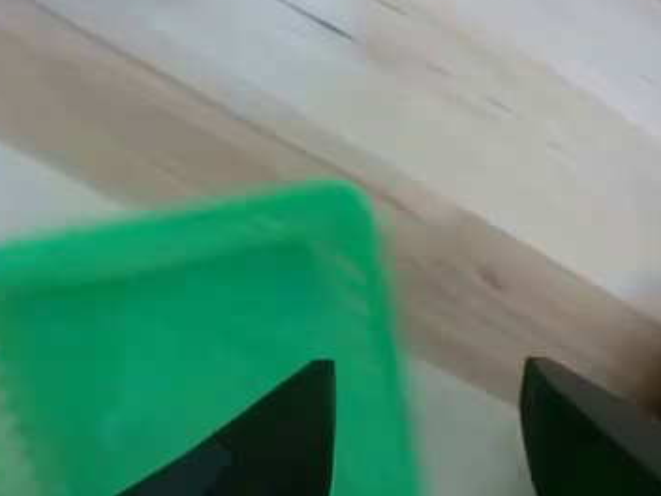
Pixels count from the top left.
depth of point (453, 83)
16.5 centimetres
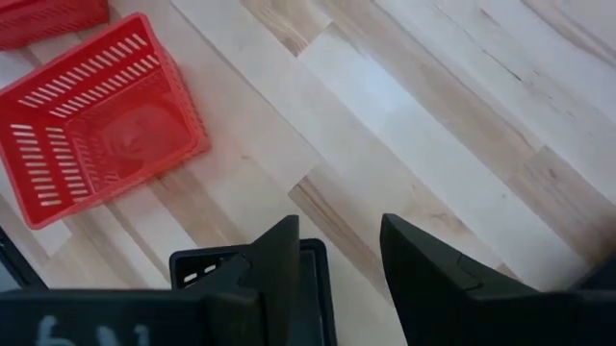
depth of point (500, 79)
24.6 centimetres
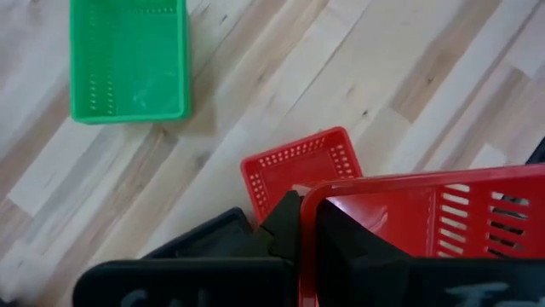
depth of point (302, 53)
35.0 centimetres
